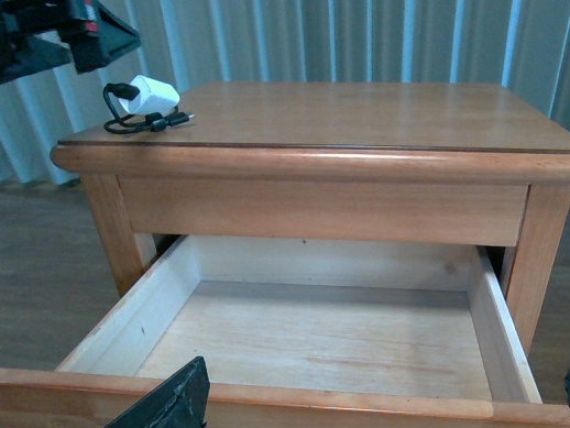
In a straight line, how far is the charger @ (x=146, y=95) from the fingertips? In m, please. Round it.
The gap from the gripper tips to the charger @ (x=146, y=95) is around 0.41m.
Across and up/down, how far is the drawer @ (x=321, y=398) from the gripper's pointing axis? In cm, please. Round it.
To center the drawer @ (x=321, y=398) on the tool axis, the gripper moves 2cm to the left and 12cm down.
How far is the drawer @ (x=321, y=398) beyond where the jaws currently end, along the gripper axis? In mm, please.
Projected onto the approach axis, the distance from the fingertips to the drawer @ (x=321, y=398) comes to 109mm.
